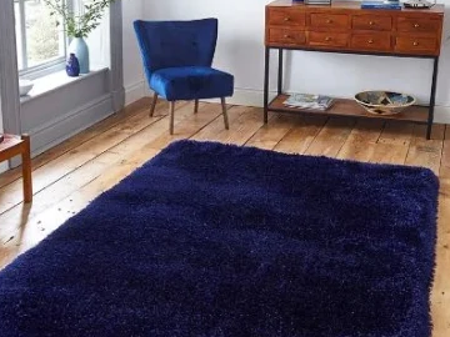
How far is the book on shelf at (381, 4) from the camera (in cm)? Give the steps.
Edge pixels: (360, 4), (402, 5)
Actual size ~ 24.7 cm
Size in pixels = sqrt((402 - 360)**2 + (5 - 4)**2) = 42 px
Focal length ~ 790 px
Distance = focal length * actual size / size in pixels = 790 * 24.7 / 42 = 464.6 cm
